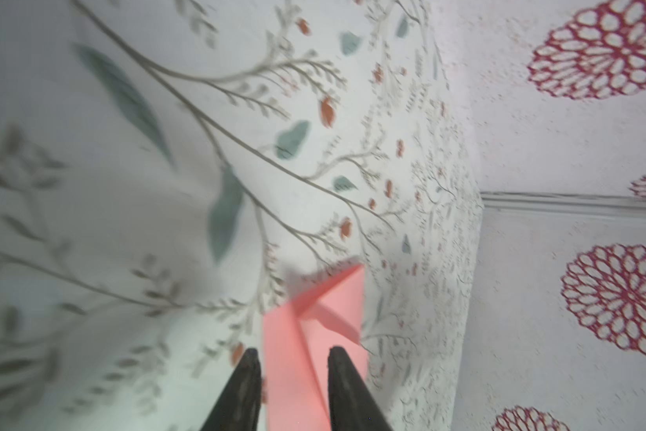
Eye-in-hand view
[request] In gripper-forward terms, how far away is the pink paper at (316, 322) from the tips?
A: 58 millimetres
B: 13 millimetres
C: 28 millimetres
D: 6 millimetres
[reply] A
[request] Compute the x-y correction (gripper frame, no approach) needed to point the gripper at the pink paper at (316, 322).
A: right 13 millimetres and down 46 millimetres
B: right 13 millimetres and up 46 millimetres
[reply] A
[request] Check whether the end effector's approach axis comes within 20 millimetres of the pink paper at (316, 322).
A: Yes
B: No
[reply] B
